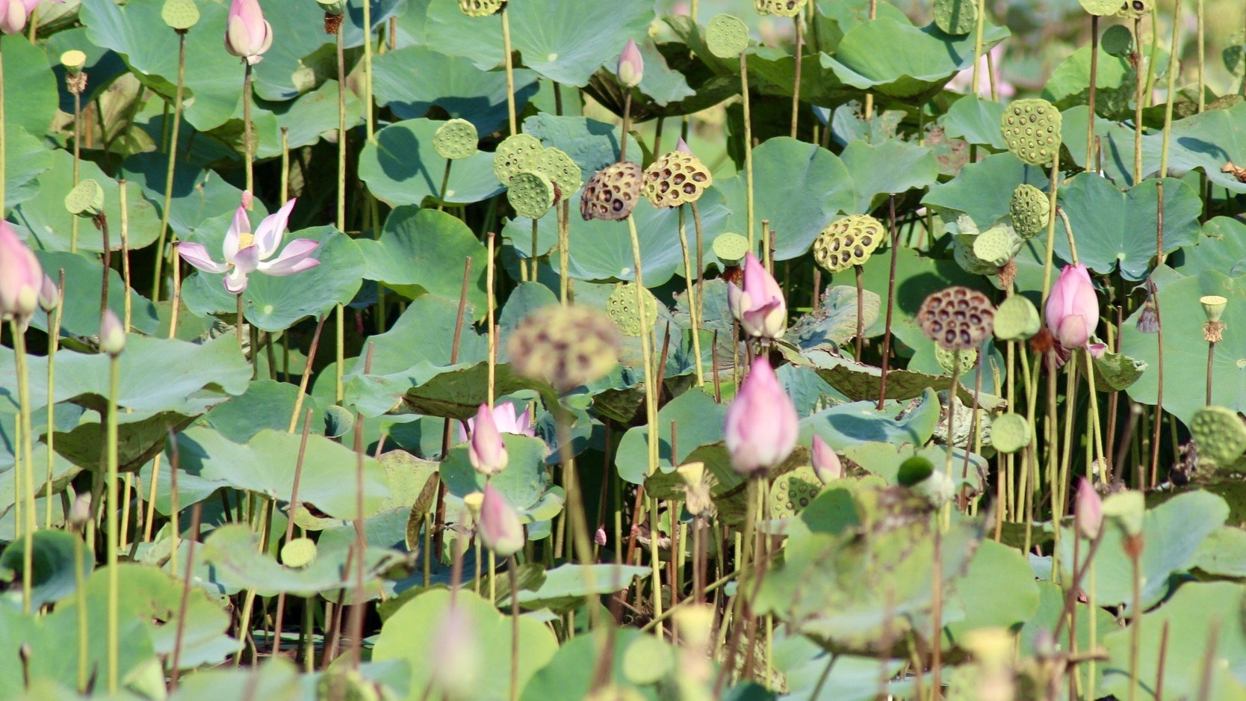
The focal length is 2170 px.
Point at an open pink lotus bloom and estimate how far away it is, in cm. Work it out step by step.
Location: (253, 250)
Endpoints: (184, 261), (320, 243)
Apparent size = √((320 − 184)² + (261 − 243)²) = 137 px
Physical size ≈ 14.5 cm
Depth = focal length × physical size ÷ apparent size = 2170 × 14.5 ÷ 137 = 229.7 cm
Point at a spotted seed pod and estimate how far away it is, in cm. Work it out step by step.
Location: (565, 346)
Endpoints: (509, 349), (619, 343)
Apparent size = √((619 − 509)² + (349 − 343)²) = 110 px
Physical size ≈ 8.8 cm
Depth = focal length × physical size ÷ apparent size = 2170 × 8.8 ÷ 110 = 173.6 cm
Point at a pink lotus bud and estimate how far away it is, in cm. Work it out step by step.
Location: (760, 422)
Endpoints: (756, 472), (766, 358)
Apparent size = √((766 − 756)² + (472 − 358)²) = 114 px
Physical size ≈ 9.5 cm
Depth = focal length × physical size ÷ apparent size = 2170 × 9.5 ÷ 114 = 180.8 cm
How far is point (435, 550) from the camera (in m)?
2.293
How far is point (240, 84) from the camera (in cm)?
277.5
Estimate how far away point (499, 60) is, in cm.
273.4
